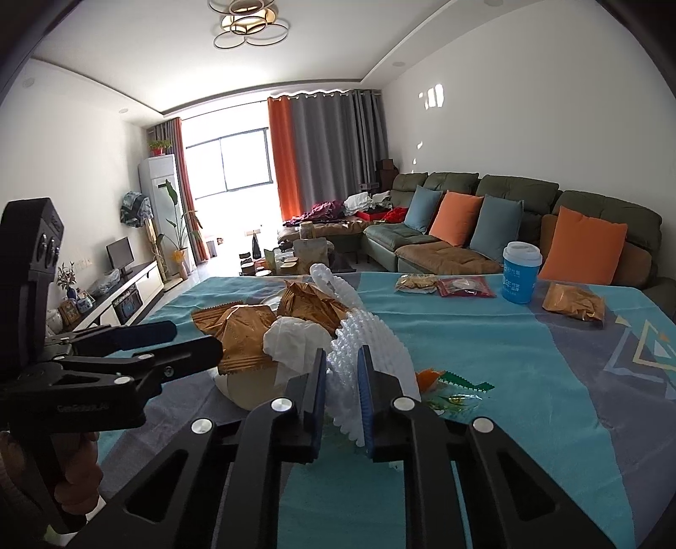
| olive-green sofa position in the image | (x=520, y=188) |
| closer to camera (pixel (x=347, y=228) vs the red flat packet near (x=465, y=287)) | the red flat packet near (x=465, y=287) |
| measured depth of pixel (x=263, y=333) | 182 mm |
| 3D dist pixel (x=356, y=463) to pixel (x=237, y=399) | 100 mm |
